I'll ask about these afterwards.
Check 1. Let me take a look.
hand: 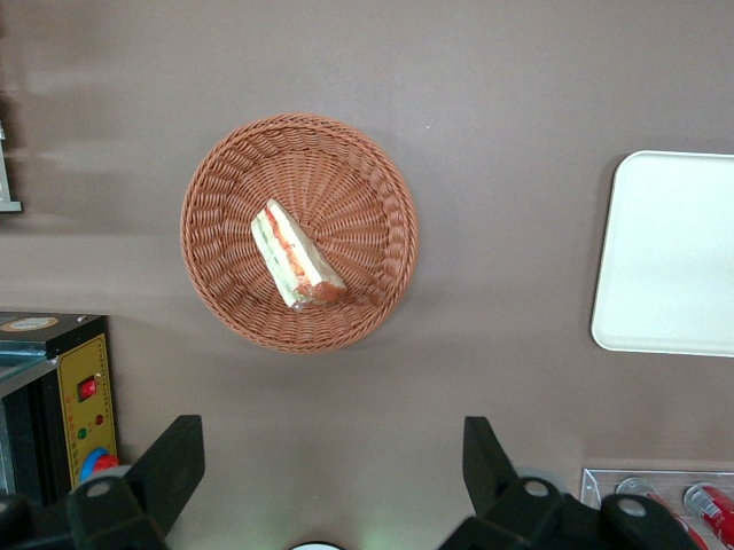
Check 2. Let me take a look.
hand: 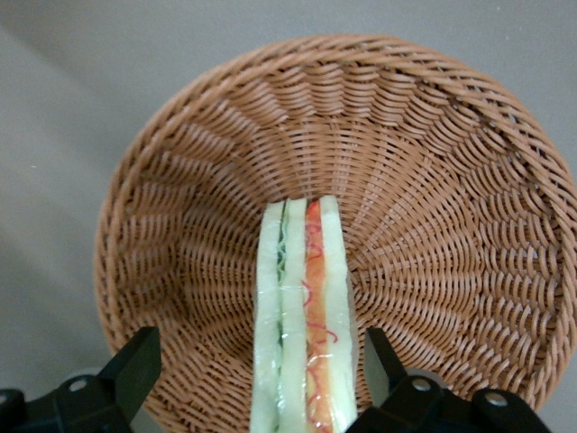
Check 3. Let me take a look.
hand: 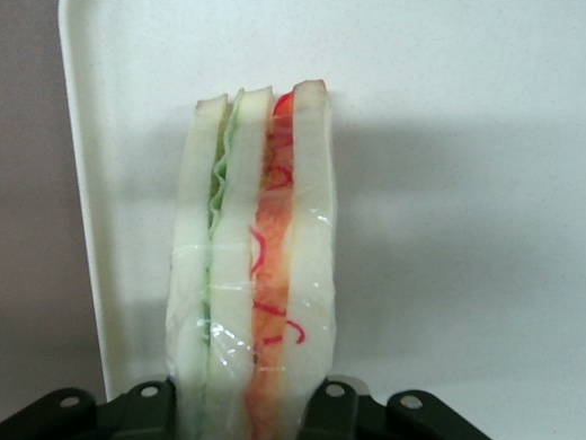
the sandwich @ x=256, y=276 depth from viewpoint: 11.7 centimetres
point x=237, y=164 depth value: 13.7 centimetres
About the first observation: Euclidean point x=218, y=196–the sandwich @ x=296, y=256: 14.9 centimetres
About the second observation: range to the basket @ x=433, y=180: 22.9 centimetres
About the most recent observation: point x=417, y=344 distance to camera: 21.5 centimetres
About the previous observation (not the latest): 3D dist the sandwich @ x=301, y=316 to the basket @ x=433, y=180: 12.5 centimetres
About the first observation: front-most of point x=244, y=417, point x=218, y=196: point x=218, y=196
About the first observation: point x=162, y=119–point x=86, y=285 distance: 25.5 centimetres
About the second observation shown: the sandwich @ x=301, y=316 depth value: 18.3 centimetres
